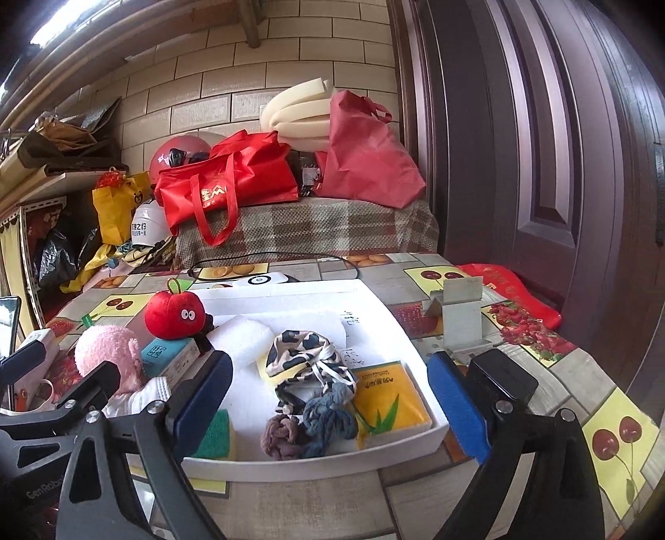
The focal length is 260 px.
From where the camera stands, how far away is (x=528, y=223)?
51.0 centimetres

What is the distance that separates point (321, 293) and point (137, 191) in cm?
82.1

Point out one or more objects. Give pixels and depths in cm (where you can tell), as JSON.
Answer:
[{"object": "table", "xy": [582, 374]}, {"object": "carton", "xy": [168, 358], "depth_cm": 19.8}, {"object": "packet", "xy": [388, 396], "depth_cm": 16.8}]

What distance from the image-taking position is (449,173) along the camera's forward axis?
60.1 centimetres

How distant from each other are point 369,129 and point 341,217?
250mm

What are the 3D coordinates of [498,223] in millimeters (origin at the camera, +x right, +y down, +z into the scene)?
(501, -173, 630)

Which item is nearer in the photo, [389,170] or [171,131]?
[389,170]

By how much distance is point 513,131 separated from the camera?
479 mm

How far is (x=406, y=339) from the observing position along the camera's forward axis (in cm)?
21.8

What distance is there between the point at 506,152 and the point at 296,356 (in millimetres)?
764

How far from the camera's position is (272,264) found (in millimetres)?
536

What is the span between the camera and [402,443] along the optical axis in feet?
0.398

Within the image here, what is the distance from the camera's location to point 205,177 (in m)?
0.578

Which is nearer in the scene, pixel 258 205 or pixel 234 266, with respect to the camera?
pixel 234 266

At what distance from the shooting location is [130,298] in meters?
0.394

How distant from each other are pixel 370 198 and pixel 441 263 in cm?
24.0

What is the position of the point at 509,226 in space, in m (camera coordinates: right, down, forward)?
(0.508, -0.157, 0.584)
